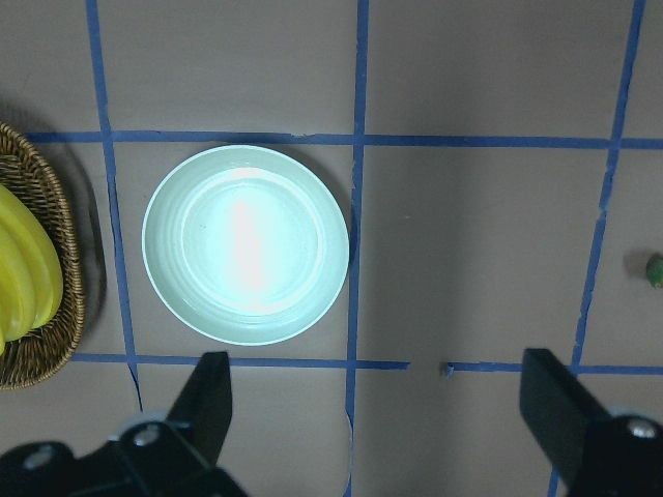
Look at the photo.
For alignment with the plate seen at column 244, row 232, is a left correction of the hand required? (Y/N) Y
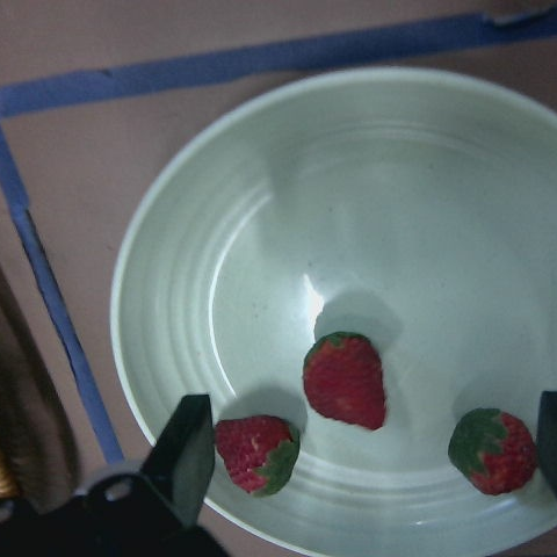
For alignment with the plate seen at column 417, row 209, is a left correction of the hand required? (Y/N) N
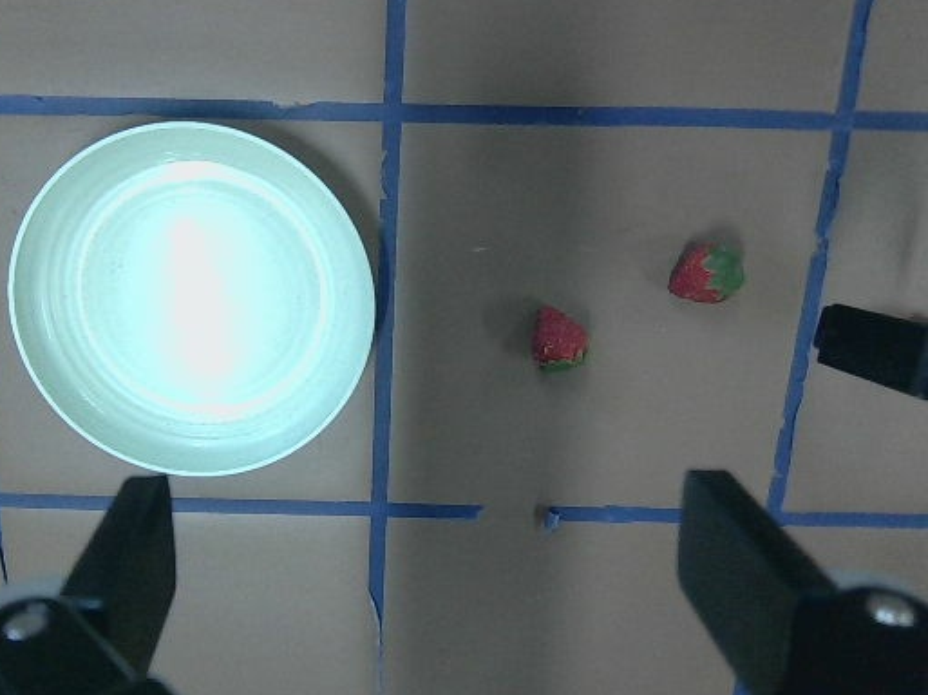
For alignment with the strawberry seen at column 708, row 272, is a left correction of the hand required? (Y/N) N
